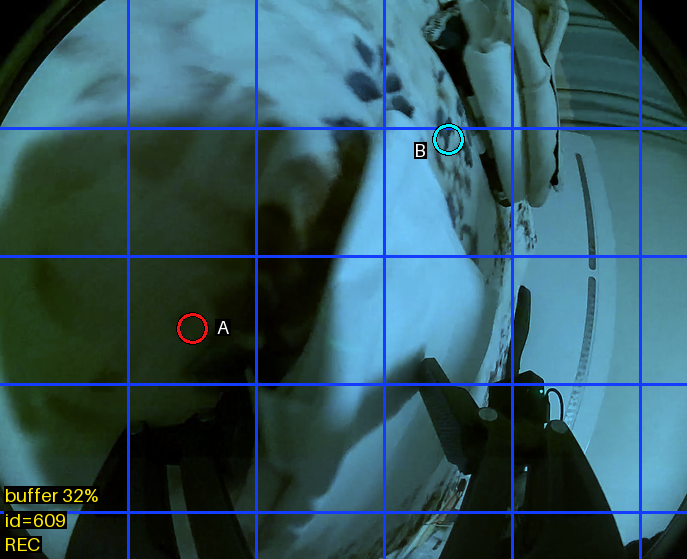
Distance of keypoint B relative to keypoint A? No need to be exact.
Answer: 249 millimeters.
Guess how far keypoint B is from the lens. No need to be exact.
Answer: 206 millimeters.
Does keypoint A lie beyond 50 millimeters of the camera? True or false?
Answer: True.
